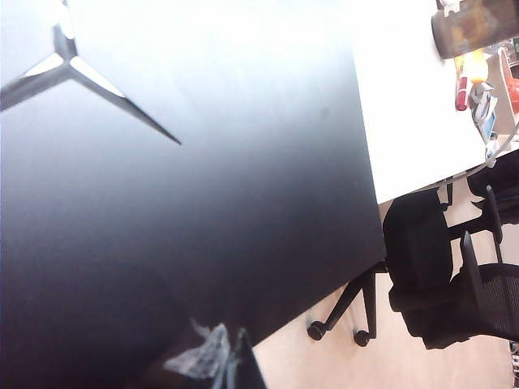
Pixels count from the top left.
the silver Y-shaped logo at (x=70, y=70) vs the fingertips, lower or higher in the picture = higher
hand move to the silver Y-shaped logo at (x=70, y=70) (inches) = left: 1.7 / up: 2.4 / forward: 1.5
